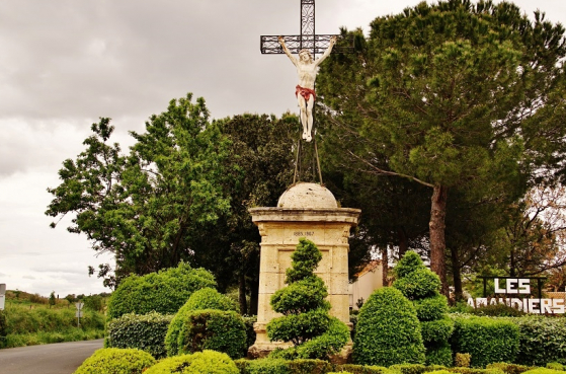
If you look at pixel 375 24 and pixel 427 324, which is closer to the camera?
pixel 427 324

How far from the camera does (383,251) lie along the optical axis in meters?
31.5

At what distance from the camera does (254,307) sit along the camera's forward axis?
3014 cm

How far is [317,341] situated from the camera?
11.3 metres

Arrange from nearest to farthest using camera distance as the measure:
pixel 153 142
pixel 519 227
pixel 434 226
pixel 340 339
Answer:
pixel 340 339
pixel 434 226
pixel 153 142
pixel 519 227

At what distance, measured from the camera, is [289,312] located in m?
11.5

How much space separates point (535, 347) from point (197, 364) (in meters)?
7.80

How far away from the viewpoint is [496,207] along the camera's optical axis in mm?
27471

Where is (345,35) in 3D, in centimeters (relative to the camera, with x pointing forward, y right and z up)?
(2270, 243, 585)

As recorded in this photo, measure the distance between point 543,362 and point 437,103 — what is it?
9.38 m

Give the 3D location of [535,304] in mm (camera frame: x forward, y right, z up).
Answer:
(21062, 9116, -4249)

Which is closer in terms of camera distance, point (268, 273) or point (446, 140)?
point (268, 273)

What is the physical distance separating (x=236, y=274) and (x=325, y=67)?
1122 centimetres

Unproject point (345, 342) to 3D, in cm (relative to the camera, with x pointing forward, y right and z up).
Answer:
(1155, 123, -302)

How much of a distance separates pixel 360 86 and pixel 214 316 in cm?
1231

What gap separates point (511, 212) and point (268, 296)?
67.7 ft

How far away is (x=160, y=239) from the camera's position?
25680 millimetres

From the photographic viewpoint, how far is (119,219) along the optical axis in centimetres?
2266

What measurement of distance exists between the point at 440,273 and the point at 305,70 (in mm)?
10009

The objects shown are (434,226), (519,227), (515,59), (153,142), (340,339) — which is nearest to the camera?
(340,339)

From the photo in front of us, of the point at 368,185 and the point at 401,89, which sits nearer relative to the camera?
the point at 401,89

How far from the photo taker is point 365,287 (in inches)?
2238

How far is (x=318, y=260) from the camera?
1161cm
